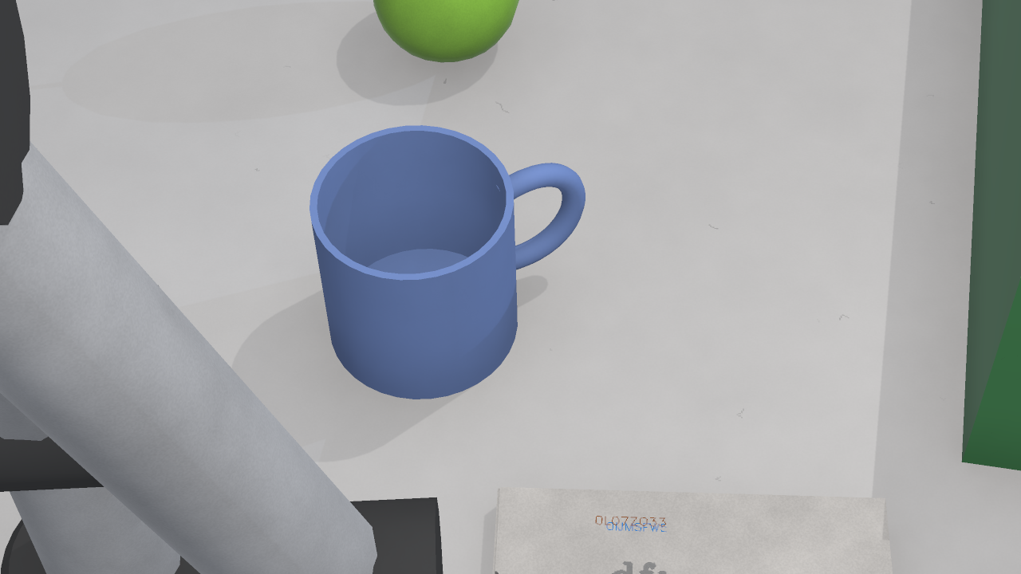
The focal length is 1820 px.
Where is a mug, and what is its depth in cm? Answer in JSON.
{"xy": [425, 227], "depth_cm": 79.3}
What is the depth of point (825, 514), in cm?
70.5
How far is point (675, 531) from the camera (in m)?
0.702
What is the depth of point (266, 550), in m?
0.551
